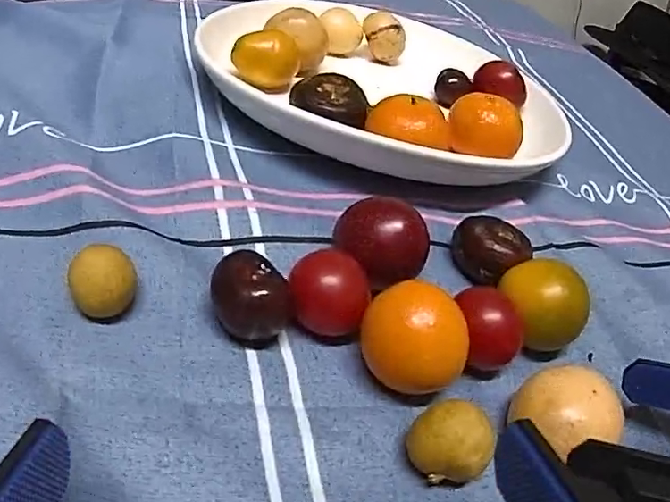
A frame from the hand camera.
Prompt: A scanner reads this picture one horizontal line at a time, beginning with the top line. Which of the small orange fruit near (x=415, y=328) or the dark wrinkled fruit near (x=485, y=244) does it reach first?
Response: the dark wrinkled fruit

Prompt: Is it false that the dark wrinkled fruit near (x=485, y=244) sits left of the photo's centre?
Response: yes

